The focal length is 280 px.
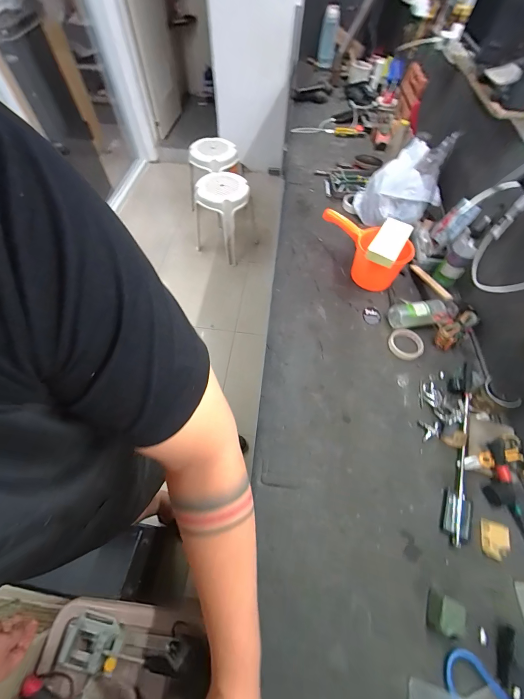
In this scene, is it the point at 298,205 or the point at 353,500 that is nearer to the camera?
the point at 353,500

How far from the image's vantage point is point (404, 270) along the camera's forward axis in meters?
0.904

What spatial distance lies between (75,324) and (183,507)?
0.795ft

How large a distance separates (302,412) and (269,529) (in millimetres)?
249

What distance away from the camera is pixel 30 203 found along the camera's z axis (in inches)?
4.91

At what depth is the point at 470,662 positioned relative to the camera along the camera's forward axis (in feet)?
1.489

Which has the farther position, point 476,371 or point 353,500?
point 476,371

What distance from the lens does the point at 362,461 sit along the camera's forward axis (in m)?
0.617

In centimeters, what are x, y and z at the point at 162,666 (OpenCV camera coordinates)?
(-24.8, 79.3, 70.2)

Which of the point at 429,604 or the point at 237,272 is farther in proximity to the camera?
the point at 237,272

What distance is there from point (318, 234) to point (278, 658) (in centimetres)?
108.8

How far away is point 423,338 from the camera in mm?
799

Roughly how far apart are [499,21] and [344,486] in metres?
1.093

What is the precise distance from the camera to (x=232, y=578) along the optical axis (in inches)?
12.18

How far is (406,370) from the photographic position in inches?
28.74

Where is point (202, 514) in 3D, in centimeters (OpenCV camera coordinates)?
(-6.3, 17.5, 29.7)

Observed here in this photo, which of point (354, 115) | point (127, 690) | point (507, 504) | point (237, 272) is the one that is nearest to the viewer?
point (507, 504)

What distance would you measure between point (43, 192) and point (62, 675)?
3.769 feet

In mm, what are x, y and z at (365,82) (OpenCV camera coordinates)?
(577, -1493, 1567)

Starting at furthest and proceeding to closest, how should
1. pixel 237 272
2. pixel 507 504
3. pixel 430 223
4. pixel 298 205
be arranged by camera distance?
1. pixel 237 272
2. pixel 298 205
3. pixel 430 223
4. pixel 507 504

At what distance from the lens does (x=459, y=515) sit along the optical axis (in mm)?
565

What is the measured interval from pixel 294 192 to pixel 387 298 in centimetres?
61.2

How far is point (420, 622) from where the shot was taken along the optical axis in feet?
1.574
